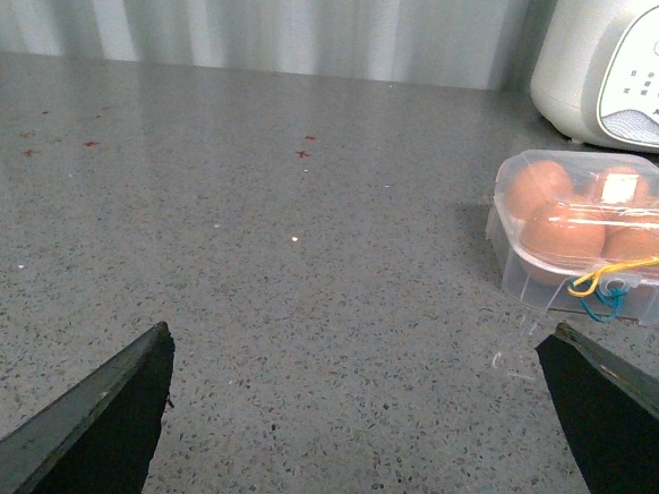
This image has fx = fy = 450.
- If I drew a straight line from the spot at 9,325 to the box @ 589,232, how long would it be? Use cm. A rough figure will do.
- about 32 cm
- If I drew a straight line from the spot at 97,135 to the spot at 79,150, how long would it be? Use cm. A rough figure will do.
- about 4 cm
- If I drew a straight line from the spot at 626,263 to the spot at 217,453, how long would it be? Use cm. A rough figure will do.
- about 23 cm
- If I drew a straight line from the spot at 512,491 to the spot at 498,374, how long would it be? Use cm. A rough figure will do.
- about 6 cm
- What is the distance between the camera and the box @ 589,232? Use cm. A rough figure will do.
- about 25 cm
